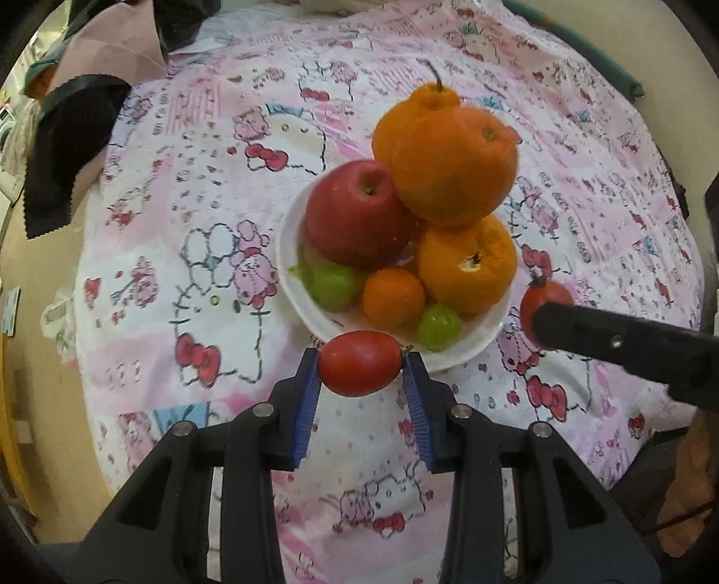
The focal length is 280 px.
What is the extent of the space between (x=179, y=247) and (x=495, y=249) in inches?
10.01

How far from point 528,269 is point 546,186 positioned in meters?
0.142

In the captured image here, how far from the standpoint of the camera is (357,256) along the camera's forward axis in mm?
190

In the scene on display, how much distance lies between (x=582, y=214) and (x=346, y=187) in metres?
0.324

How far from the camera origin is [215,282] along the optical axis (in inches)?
7.84

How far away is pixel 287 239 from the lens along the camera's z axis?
0.671 feet

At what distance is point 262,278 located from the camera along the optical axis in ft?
0.674

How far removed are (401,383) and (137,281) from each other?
241mm

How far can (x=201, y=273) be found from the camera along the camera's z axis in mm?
200

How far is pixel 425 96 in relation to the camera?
0.538 feet

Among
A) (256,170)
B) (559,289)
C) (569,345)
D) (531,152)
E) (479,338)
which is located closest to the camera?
(569,345)

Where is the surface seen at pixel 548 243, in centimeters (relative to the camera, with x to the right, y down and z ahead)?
(21.3, -5.1, 26.1)

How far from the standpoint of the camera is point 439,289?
0.602 ft

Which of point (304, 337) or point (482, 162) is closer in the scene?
point (482, 162)

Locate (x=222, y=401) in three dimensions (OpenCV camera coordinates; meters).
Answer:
(-0.097, 0.079, 0.165)

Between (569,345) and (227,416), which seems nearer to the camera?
(569,345)

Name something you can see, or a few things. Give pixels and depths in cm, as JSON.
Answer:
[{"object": "pink cartoon-print desk cloth", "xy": [189, 189], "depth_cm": 22.7}, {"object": "oval red tomato", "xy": [360, 363], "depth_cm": 10.5}]

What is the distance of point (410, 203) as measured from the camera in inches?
6.20
